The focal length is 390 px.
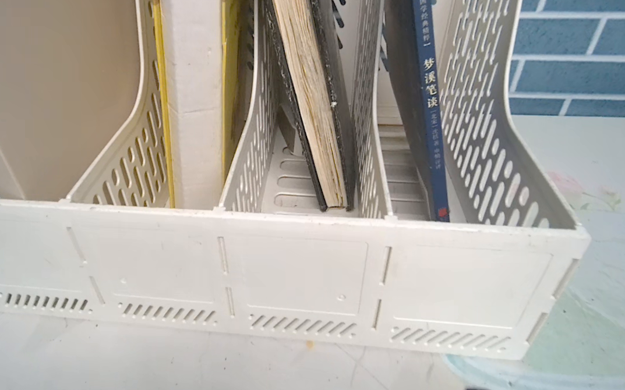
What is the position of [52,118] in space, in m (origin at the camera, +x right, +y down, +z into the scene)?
(-0.144, -0.040, 0.201)

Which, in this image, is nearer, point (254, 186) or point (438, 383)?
point (438, 383)

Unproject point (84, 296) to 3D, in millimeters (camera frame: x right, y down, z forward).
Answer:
(-136, 56, 221)

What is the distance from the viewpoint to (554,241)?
7.21 inches

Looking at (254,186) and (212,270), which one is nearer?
(212,270)

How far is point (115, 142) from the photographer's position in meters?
0.235

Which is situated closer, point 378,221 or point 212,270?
point 378,221

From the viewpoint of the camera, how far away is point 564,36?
407mm

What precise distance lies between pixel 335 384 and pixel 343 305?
41 mm

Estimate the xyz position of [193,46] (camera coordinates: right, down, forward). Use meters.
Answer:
(-0.063, -0.072, 0.194)

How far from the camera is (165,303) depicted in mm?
221

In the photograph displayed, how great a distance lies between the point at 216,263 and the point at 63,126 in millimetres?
117

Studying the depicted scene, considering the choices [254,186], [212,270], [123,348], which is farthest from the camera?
[254,186]

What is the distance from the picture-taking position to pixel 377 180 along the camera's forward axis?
225 millimetres

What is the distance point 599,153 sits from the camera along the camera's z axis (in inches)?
15.35

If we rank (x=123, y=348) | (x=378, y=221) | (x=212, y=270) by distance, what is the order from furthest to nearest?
(x=123, y=348), (x=212, y=270), (x=378, y=221)

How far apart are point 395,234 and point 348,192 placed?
4.85 inches

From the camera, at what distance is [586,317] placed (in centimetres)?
25.9

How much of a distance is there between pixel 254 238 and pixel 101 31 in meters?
0.166

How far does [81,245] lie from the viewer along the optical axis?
19.5cm

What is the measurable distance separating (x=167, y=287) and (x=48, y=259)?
6.7cm

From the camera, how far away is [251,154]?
264 mm

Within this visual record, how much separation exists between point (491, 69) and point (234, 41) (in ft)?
0.597
